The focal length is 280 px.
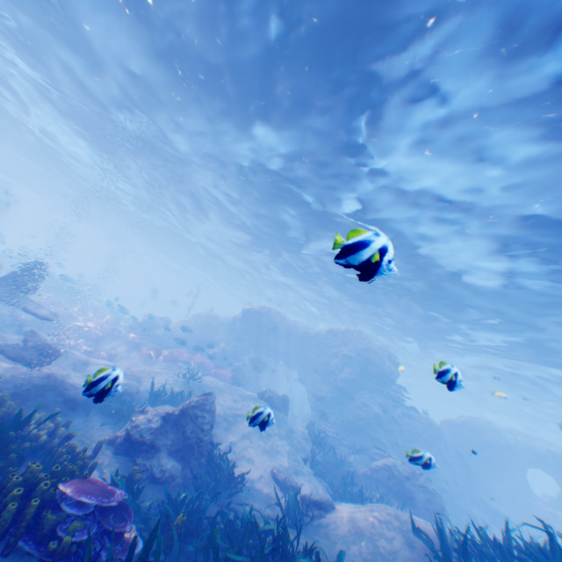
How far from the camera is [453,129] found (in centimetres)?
897

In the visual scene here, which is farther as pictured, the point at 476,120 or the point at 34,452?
the point at 476,120

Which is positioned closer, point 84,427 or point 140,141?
point 84,427

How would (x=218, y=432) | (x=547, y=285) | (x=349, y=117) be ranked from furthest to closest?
(x=547, y=285) → (x=218, y=432) → (x=349, y=117)

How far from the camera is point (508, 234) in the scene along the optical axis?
11672mm

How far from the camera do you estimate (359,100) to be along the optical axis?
9.45 metres

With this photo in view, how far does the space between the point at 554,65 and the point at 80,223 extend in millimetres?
62114

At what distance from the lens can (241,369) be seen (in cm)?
2094

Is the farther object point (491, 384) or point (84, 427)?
point (491, 384)

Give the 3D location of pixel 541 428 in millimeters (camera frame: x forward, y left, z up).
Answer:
(36844, -34138, -19285)

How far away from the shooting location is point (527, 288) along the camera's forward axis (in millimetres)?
14086

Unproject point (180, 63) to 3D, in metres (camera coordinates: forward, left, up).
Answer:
(11.27, 4.03, 8.72)

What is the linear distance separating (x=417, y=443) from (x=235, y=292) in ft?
107

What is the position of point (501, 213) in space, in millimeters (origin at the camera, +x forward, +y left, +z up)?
(10930, -8590, 2613)

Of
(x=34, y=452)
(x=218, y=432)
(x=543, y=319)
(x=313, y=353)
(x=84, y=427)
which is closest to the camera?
(x=34, y=452)

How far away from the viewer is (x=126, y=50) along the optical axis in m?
11.9

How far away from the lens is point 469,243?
1310 cm

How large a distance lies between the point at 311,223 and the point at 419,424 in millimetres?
16231

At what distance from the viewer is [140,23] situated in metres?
10.5

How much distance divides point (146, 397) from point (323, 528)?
27.9ft

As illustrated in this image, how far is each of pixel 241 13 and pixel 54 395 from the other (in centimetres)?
1293

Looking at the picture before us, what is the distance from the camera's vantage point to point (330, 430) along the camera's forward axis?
16422mm

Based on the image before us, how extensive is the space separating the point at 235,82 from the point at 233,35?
63.4 inches
